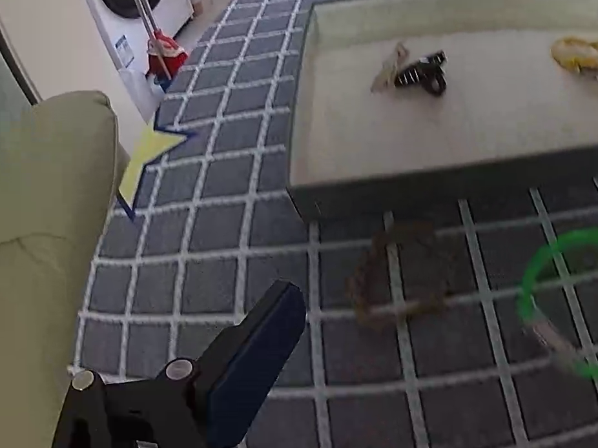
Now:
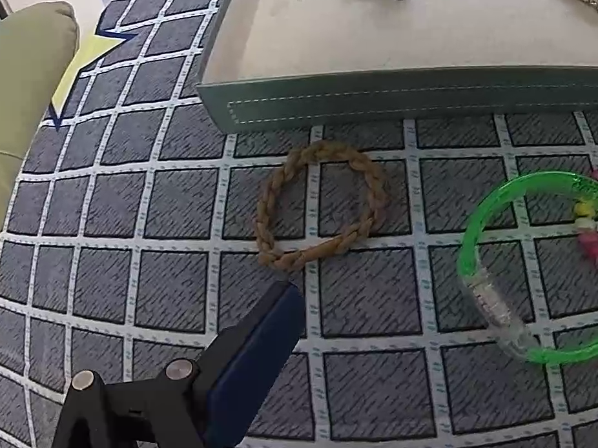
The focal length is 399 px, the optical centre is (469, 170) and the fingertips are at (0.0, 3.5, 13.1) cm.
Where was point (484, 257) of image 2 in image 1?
[538, 302]
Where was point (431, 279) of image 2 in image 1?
[498, 324]
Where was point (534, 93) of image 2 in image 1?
[559, 168]
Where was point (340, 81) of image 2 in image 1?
[408, 178]
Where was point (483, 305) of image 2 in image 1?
[541, 338]
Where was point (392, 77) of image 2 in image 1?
[449, 172]
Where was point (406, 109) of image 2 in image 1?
[459, 192]
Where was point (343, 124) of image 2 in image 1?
[410, 209]
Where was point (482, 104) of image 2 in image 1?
[519, 182]
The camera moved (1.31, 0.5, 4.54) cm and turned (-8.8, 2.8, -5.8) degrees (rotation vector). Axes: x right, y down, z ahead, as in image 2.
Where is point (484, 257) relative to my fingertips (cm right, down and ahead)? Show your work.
In image 1: (538, 302)
Lens distortion: too large to triangulate
Depth by eye ≈ 15.3 cm
Right of the camera = (x − centre x) × depth / focal length = (484 − 469) × 15.3 / 399 = 0.6 cm
Down from the camera = (y − centre y) × depth / focal length = (257 − 170) × 15.3 / 399 = 3.3 cm
Offset = (right, down, depth) − fingertips = (0.6, 3.3, 15.3) − (0.0, 3.5, 13.1) = (0.6, -0.2, 2.2) cm
Between the fingers? no
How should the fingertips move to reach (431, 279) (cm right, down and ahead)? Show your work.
In image 1: (498, 324)
Lens distortion: small
With the camera's turn undone = (498, 324) rotated by (8.8, -2.8, 5.8) degrees = (466, 258)
Parallax in x = 466 − 431 = 35 px
Pixels from centre = 466 − 469 = -3 px
Depth = (focal length × move right − pixels from centre × move ahead) / parallax = (399 × 1.31 − (-3) × 4.54) / 35 = (522.69 − (-13.62)) / 35 = 536.31 / 35 = 15.3 cm
Right of the camera = (x − centre x) × depth / focal length = (431 − 469) × 15.3 / 399 = -1.5 cm
Down from the camera = (y − centre y) × depth / focal length = (279 − 170) × 15.3 / 399 = 4.2 cm
Offset = (right, down, depth) − fingertips = (-1.5, 4.2, 15.3) − (0.0, 3.5, 13.1) = (-1.5, 0.7, 2.2) cm
Between the fingers? no
